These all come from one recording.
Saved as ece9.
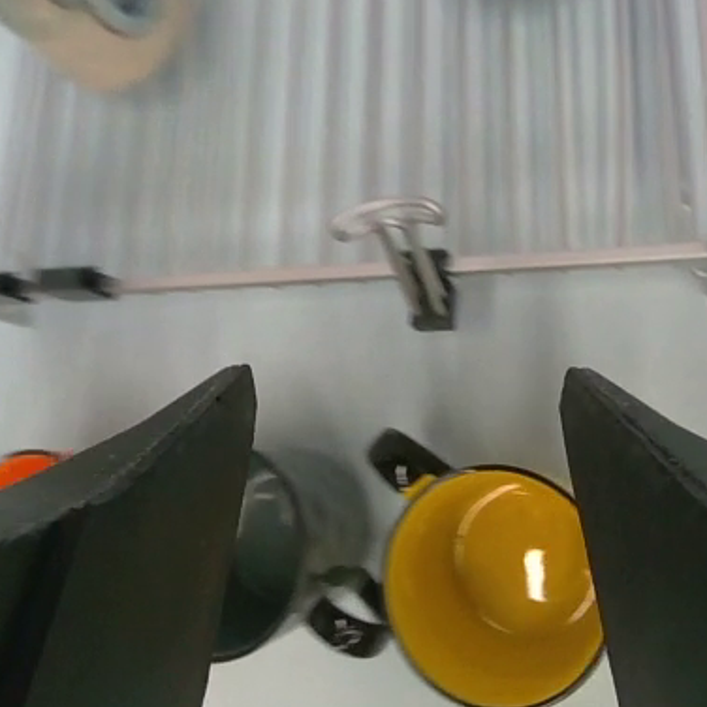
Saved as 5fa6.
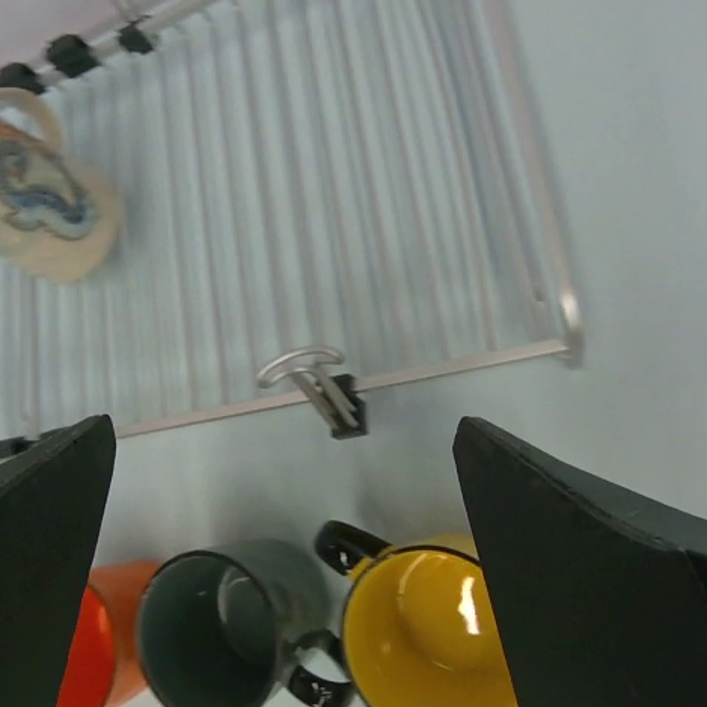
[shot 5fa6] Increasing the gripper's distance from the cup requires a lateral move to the right.
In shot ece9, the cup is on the right.
